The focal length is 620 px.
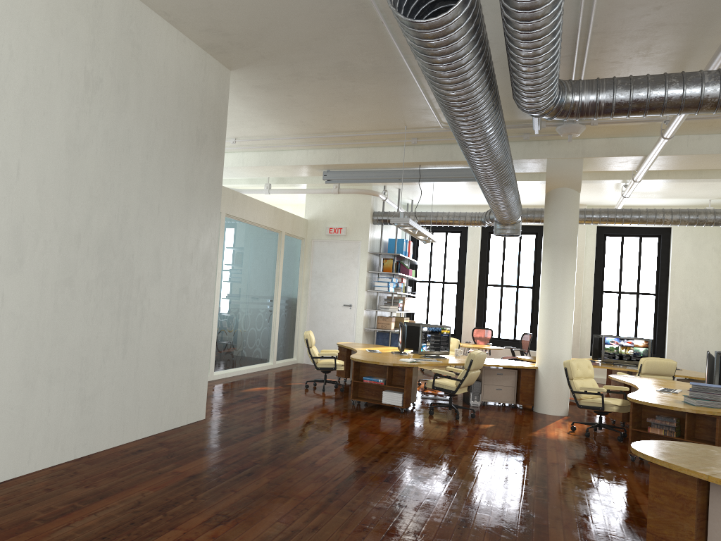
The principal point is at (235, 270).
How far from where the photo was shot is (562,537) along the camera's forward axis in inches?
181

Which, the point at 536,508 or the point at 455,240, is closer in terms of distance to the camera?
the point at 536,508

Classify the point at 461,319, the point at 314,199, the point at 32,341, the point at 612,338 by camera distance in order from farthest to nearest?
the point at 461,319, the point at 314,199, the point at 612,338, the point at 32,341

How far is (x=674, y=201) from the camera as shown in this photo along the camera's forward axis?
1449cm

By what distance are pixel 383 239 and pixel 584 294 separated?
5264 mm

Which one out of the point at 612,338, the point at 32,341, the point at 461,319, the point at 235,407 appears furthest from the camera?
the point at 461,319

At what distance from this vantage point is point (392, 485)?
557 cm

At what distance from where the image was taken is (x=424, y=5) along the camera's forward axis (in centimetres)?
450

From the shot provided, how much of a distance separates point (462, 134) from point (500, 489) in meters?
3.38

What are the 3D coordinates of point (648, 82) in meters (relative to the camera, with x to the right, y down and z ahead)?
(3.44, -1.57, 5.20)

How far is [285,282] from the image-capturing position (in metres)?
14.4

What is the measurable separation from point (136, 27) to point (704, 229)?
1493cm

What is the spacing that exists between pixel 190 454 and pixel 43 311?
6.80 ft

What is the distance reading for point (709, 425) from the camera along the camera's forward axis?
6809 mm

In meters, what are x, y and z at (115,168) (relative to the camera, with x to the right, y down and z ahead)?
(-1.16, -0.98, 5.99)

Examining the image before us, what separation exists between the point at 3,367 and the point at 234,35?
14.1 ft

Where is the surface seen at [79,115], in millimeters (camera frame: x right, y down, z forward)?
(-1378, -1361, 5497)

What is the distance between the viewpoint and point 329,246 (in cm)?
1505

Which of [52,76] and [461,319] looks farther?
[461,319]

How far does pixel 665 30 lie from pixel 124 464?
6.58 meters

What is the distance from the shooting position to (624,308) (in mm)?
22168

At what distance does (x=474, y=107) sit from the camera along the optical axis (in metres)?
5.38

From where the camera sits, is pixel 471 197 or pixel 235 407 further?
pixel 471 197
